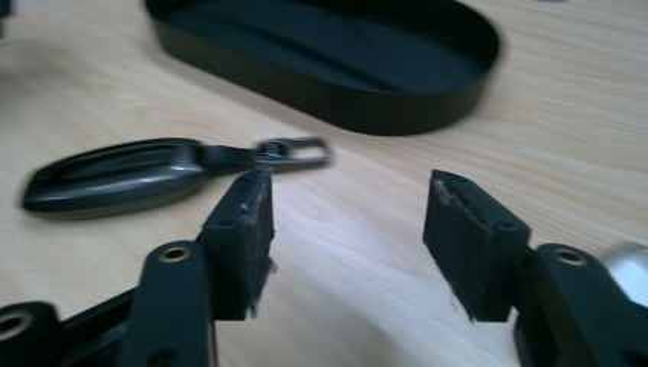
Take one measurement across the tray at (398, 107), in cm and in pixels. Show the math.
True span ≈ 21.3 cm
Opposite edges: (199, 68), (491, 68)
Span in pixels = 491 - 199 = 292 px
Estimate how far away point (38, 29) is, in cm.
29.8
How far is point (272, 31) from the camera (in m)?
0.290
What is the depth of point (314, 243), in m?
0.152
